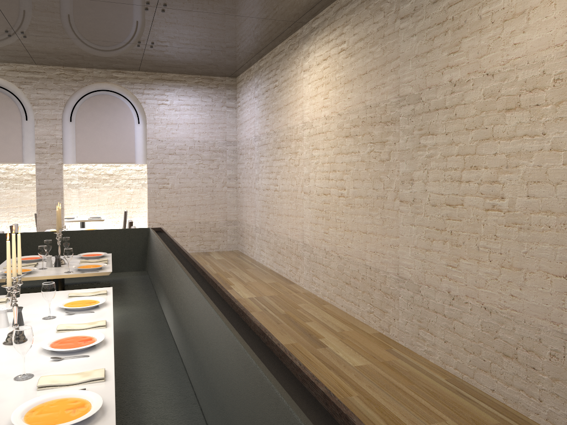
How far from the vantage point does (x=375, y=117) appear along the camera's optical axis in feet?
17.3

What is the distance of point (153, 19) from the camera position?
684 cm

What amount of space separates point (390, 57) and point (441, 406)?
3.24 metres

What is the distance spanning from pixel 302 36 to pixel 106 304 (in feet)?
16.6

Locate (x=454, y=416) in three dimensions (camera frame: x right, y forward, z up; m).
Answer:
(1.18, 3.40, -1.56)

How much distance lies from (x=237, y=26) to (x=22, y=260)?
14.0 feet

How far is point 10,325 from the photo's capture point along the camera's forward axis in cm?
304

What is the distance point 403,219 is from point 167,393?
9.35 feet

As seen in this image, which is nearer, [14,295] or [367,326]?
[14,295]

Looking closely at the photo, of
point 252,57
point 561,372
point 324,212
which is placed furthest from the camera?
point 252,57

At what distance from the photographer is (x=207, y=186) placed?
10.8 meters

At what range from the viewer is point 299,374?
70.2 inches

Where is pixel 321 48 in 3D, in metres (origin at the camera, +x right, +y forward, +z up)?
(0.51, 6.55, 1.92)

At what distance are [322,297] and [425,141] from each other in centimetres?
301

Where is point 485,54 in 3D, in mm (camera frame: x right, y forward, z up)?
(1531, 3712, 1040)

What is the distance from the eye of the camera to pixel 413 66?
15.1 ft

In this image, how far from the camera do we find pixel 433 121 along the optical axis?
14.2ft

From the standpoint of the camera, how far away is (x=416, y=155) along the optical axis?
4.57 meters

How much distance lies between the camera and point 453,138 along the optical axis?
407cm

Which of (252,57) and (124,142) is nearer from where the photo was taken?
(252,57)

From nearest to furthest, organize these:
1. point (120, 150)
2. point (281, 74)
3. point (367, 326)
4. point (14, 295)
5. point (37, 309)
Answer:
point (14, 295), point (37, 309), point (367, 326), point (281, 74), point (120, 150)

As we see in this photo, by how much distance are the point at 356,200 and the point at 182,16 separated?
11.5 ft

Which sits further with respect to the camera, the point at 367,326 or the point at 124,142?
the point at 124,142
